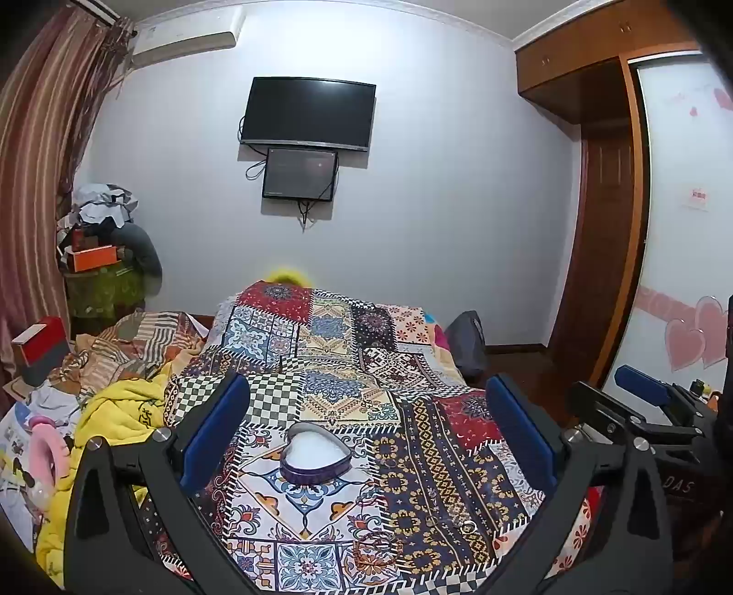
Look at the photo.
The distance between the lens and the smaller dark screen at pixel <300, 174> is 138 cm.
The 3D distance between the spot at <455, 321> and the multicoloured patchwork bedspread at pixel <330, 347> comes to 122 cm.
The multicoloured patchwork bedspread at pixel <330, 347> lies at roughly 81 cm from the camera.
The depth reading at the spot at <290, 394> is 46 cm.
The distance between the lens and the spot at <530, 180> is 166 cm.
